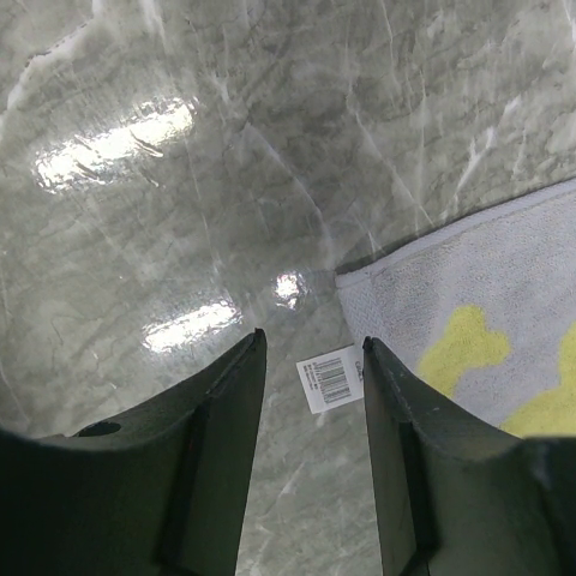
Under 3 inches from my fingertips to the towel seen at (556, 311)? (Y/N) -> N
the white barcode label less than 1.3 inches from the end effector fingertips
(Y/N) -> N
